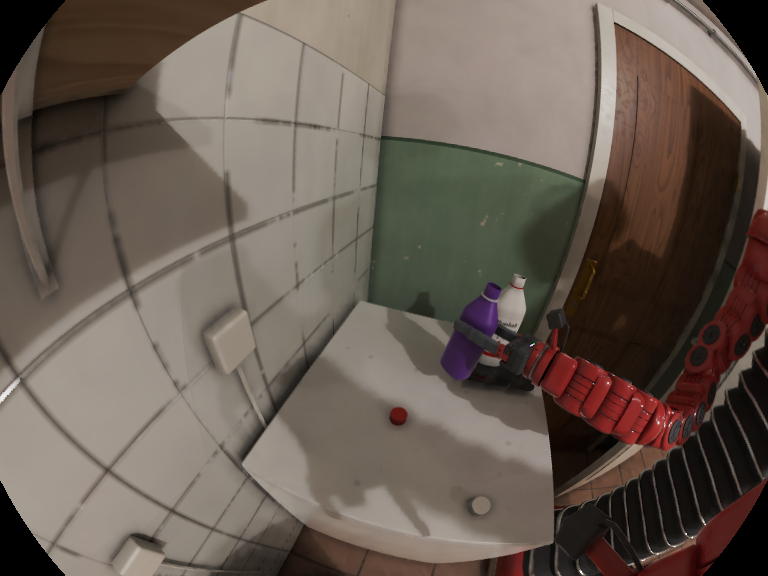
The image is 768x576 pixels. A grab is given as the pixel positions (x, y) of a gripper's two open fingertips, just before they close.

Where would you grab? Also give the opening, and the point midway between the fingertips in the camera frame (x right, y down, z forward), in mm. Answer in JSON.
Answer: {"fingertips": [[383, 415], [410, 421]], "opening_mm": 55, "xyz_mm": [26, 257, 464]}

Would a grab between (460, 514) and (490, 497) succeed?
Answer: Yes

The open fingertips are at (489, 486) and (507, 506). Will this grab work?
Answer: No

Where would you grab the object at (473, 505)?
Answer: [[469, 495], [484, 519]]

